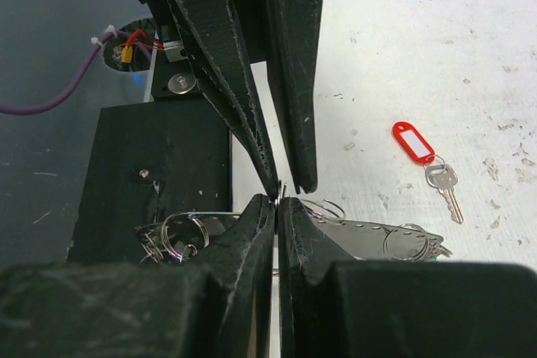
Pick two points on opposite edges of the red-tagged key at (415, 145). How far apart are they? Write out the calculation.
Real span ~ 4.8 cm
Opposite edges: (396, 123), (429, 162)
Span in the image = sqrt((429 - 396)**2 + (162 - 123)**2) = 51 px
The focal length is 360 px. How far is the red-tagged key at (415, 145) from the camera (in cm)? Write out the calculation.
Depth = focal length * real span / span in the image = 360 * 4.8 / 51 = 33.9 cm
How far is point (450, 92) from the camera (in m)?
0.350
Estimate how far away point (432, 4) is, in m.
0.421
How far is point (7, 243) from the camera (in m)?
0.300
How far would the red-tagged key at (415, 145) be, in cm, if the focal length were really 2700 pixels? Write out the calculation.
Depth = focal length * real span / span in the image = 2700 * 4.8 / 51 = 254.1 cm
